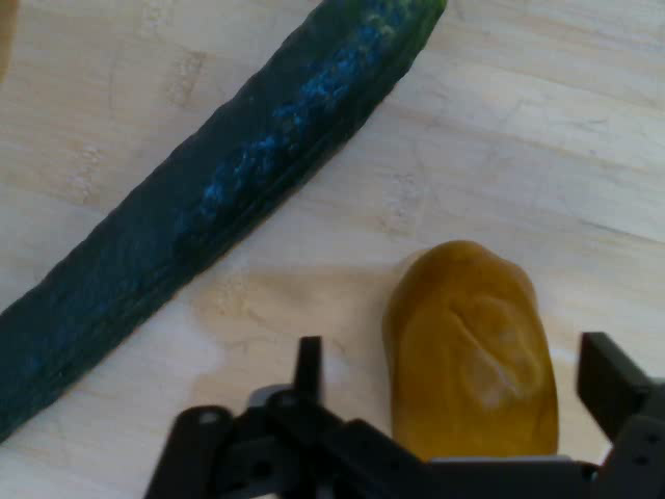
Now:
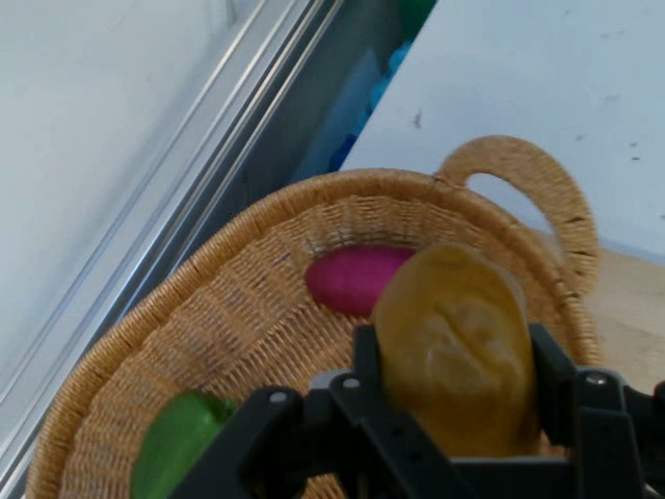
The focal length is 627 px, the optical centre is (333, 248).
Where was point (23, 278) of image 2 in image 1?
out of view
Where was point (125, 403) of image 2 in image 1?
out of view
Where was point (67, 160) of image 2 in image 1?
out of view
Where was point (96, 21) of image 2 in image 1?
out of view
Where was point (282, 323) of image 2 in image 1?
out of view
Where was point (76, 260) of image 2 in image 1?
out of view
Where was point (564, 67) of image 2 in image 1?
out of view
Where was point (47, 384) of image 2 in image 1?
out of view
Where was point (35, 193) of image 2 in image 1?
out of view
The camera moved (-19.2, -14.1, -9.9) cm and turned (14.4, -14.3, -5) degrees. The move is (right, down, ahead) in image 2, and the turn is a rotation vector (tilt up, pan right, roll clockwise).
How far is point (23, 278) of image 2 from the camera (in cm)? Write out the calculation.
Same point in image 1: out of view, so can't triangulate
Depth ~ 45.8 cm
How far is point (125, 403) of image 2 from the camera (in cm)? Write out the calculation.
Same point in image 1: out of view, so can't triangulate
Depth ~ 41.9 cm
